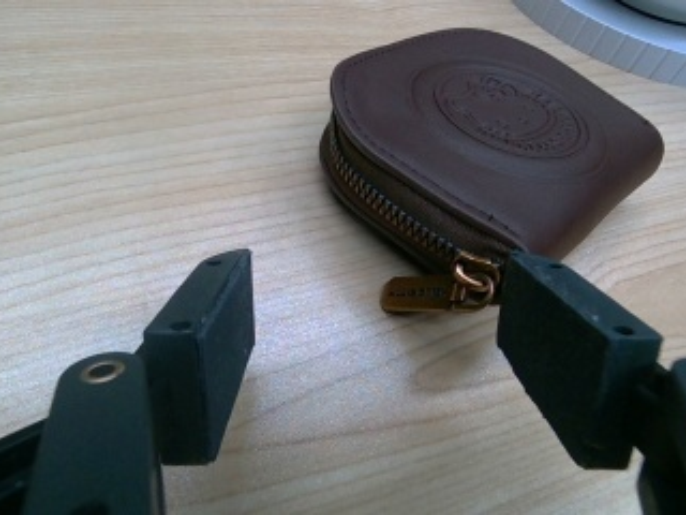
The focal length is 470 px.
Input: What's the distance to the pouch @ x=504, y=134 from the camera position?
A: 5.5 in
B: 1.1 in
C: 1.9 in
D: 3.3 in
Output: A
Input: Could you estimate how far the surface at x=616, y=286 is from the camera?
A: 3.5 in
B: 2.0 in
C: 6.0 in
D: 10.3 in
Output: C
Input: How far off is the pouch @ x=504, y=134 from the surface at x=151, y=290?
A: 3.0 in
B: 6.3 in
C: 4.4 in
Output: C
